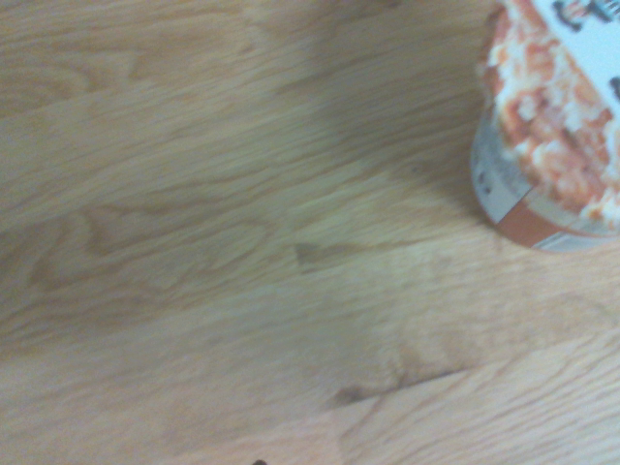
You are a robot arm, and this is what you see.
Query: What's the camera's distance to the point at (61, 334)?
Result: 268 millimetres
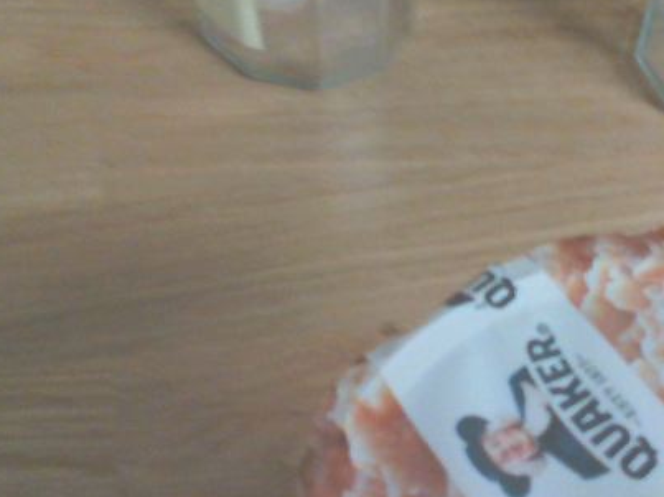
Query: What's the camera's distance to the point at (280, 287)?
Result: 251 millimetres
